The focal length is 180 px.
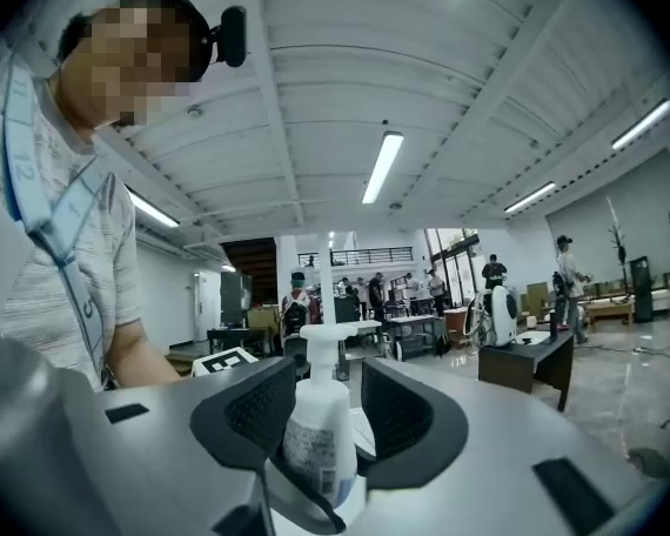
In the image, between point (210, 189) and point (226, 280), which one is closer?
point (210, 189)

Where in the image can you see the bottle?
(316,430)

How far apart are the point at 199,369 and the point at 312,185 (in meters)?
2.679

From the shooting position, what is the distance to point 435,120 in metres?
1.418

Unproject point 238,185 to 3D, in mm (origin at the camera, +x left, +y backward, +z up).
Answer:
(1367, -2197, 1186)

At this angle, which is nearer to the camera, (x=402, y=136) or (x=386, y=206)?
(x=402, y=136)

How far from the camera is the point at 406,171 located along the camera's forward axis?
225.1 cm

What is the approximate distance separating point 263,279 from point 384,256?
3091 mm

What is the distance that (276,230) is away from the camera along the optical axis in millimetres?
3338

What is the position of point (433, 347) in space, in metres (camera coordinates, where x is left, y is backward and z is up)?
(-1.834, -2.921, -1.465)

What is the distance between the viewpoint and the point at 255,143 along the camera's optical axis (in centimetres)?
159.7

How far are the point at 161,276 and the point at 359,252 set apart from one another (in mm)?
4737

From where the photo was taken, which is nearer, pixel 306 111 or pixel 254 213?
pixel 306 111

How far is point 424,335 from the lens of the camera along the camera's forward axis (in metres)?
3.090

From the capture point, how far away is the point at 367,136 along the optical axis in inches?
66.25

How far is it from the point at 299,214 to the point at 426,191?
204.2cm

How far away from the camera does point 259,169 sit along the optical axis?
1.999 metres

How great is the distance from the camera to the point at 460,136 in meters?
1.448
